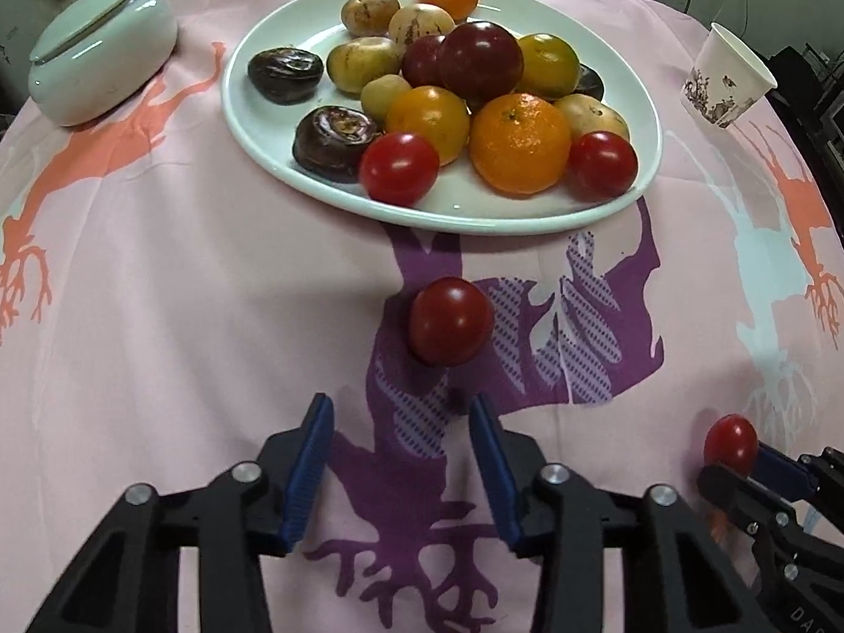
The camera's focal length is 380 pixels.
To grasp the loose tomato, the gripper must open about 1.2 inches.
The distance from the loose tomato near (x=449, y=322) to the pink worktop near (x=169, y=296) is 4.8 inches.
